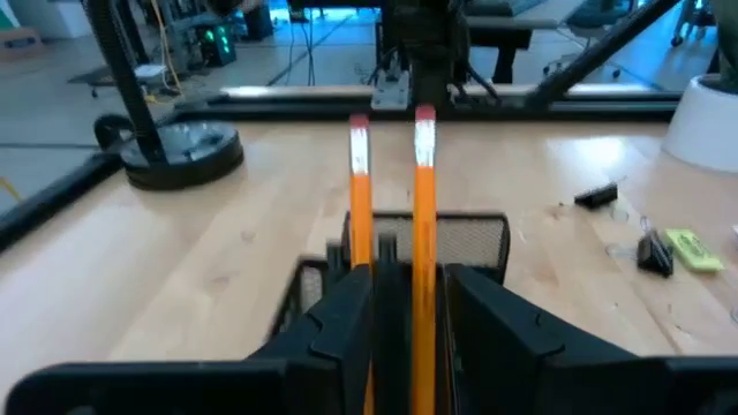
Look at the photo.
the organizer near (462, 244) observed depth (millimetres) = 243
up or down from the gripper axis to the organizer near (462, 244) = down
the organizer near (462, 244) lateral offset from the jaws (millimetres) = 48 right
